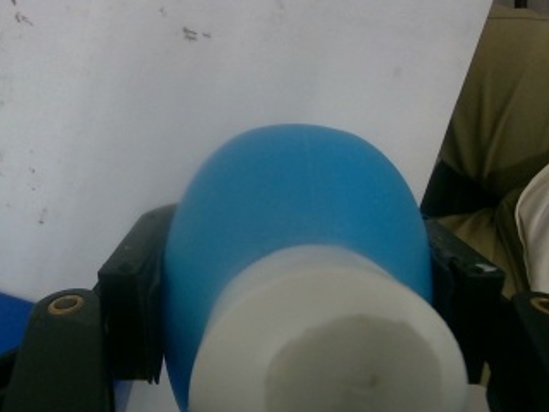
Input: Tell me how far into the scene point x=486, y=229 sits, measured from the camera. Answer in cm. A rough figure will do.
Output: 41 cm
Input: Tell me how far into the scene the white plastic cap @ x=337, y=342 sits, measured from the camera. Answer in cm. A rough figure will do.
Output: 6 cm
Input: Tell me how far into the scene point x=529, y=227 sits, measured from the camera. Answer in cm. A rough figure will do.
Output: 37 cm
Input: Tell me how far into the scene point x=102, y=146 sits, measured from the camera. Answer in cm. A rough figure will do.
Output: 22 cm
